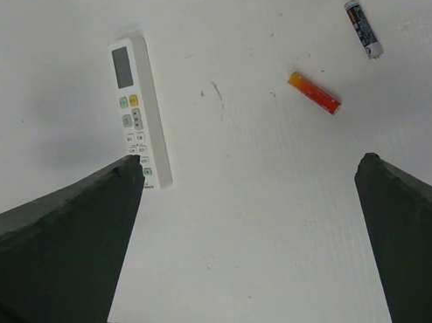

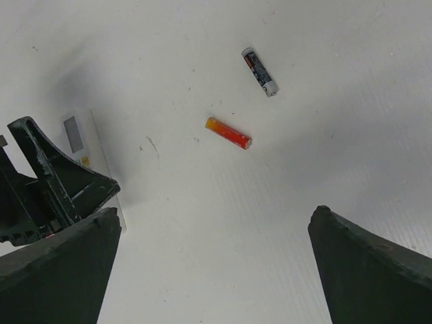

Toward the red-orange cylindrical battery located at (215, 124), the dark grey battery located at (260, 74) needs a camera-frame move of 3.7cm to the left, 3.6cm down and 2.9cm forward.
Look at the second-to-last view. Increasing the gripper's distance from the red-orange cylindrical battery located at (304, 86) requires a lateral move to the left.
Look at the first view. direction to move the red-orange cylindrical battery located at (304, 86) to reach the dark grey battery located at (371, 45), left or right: right
